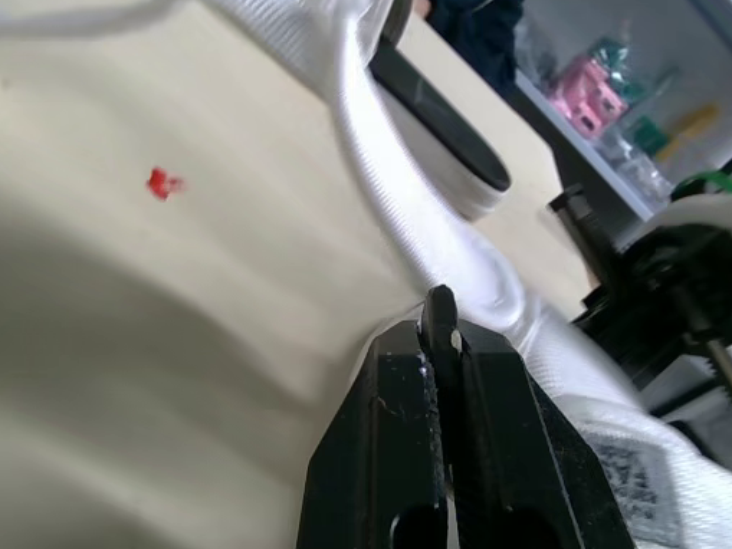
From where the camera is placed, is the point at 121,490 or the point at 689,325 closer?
the point at 121,490

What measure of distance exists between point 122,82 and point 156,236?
0.227 ft

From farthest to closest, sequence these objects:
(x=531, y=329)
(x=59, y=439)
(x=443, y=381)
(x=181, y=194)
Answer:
1. (x=181, y=194)
2. (x=531, y=329)
3. (x=59, y=439)
4. (x=443, y=381)

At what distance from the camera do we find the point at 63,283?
0.127 meters

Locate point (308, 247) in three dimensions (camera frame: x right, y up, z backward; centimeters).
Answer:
(-2.0, 0.9, -20.3)

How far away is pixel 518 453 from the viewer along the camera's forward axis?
0.062 metres

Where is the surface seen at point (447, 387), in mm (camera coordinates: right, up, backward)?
(12, -16, -79)

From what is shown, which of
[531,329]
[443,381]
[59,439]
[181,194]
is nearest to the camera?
[443,381]

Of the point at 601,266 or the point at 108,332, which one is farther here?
the point at 601,266

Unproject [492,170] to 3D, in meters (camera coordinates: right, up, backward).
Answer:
(0.077, 0.063, -0.342)

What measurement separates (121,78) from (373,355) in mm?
162

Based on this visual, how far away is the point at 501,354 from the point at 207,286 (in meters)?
0.101

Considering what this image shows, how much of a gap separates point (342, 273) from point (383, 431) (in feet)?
0.471

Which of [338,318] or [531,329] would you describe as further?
[338,318]

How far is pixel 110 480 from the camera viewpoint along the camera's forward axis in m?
0.105

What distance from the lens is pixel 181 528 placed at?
108 mm

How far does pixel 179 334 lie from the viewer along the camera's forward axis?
13.9 cm

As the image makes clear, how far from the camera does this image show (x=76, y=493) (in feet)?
0.327

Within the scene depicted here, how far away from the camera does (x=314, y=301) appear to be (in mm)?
185

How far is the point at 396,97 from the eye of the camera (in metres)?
0.312

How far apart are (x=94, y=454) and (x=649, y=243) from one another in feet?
0.611

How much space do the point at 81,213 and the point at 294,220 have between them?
0.079m

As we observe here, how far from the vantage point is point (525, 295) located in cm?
15.5
